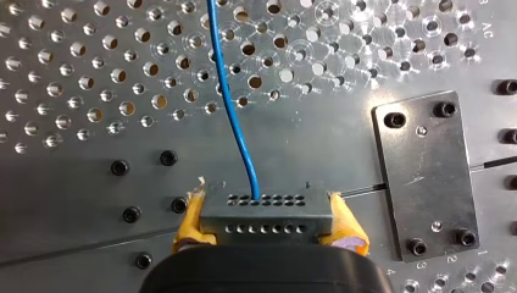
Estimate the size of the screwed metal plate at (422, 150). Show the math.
Physical span ≈ 9.8 cm
Edges: (414, 100), (440, 254)
Span in the image = √((440 - 414)² + (254 - 100)²) = 156 px
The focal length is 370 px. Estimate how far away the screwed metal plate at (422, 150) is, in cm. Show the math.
Distance = focal length · physical span / span in the image = 370 · 9.8 / 156 = 23.2 cm
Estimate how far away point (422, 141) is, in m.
0.224
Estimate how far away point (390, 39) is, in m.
0.222
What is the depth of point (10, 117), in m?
0.226
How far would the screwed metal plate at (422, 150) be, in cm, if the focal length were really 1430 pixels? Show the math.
Distance = focal length · physical span / span in the image = 1430 · 9.8 / 156 = 89.8 cm
